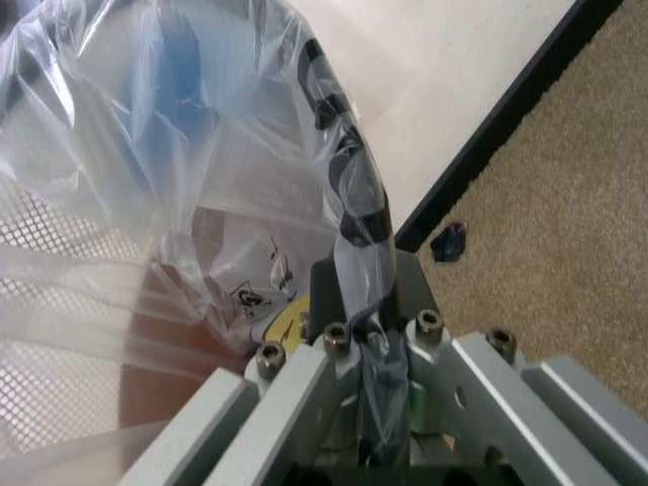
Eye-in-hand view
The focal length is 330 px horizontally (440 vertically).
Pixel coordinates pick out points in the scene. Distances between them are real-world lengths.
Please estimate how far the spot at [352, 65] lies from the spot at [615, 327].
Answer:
34.4 centimeters
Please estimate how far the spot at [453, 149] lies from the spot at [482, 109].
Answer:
5.2 centimeters
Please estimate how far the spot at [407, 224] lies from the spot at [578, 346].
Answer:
24.2 centimeters
